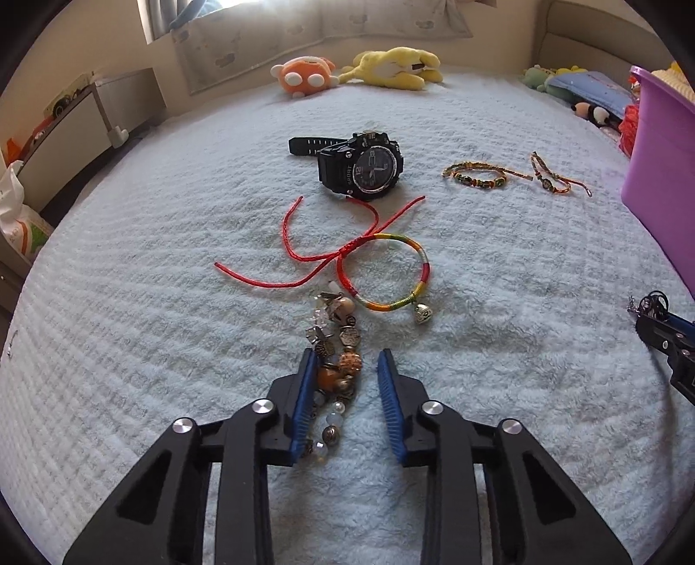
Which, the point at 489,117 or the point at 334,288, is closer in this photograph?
the point at 334,288

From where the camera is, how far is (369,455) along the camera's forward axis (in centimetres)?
9.1

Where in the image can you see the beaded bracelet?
[336,347]

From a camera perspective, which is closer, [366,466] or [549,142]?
[366,466]

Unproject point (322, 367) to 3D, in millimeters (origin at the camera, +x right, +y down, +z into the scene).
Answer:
(-11, 34, 114)

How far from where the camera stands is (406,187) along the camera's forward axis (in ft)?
0.646

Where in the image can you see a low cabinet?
(65, 130)

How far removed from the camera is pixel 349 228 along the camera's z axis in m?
0.168

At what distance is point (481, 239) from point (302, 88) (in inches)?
21.01

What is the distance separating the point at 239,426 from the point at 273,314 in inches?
3.01

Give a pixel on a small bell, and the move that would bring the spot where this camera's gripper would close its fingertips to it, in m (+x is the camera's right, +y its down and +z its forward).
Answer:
(423, 313), offset (0.037, -0.024, -0.006)

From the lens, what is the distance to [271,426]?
7.2 cm

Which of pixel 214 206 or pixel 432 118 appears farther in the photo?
pixel 432 118

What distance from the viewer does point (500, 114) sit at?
338 millimetres

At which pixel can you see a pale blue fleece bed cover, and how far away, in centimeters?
[173,217], 21.4 centimeters

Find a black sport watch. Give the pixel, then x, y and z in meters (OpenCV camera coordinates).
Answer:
(360, 165), at (0.009, -0.091, 0.177)

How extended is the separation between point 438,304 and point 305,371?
0.073 metres

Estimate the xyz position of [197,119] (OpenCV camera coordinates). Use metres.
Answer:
(-0.409, -0.466, 0.527)

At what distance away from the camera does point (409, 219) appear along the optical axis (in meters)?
0.171

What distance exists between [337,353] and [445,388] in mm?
51

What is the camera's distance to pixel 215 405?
10.9 cm

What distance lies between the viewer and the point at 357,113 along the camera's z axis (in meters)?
0.327
